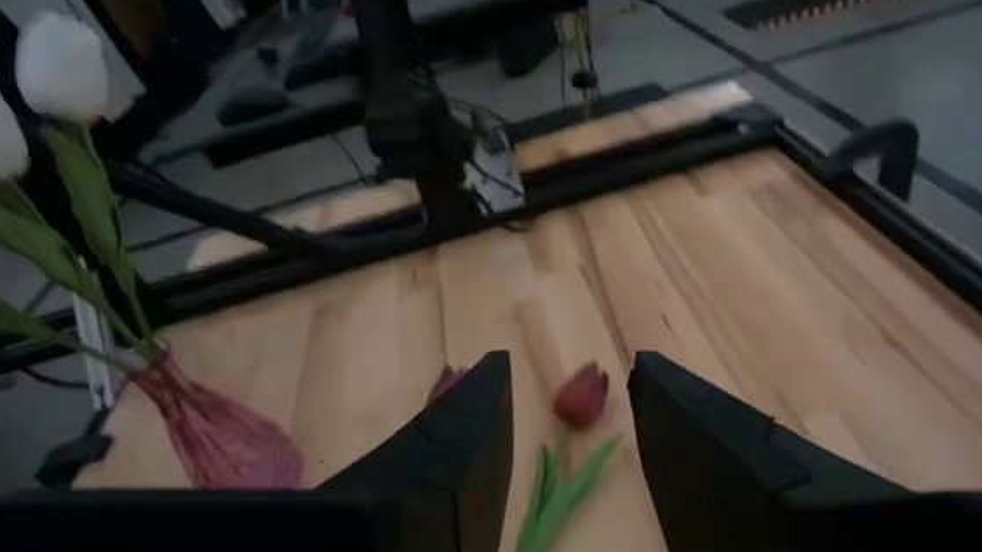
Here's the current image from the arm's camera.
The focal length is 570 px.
<question>how to center the jaws on the maroon tulip located at <582, 394>? left or right, up or down, how much</question>
<answer>2.8 centimeters to the right, then 15.5 centimeters down</answer>
<question>What depth does the camera see the maroon tulip located at <582, 394> at?</question>
<answer>38.7 centimeters</answer>
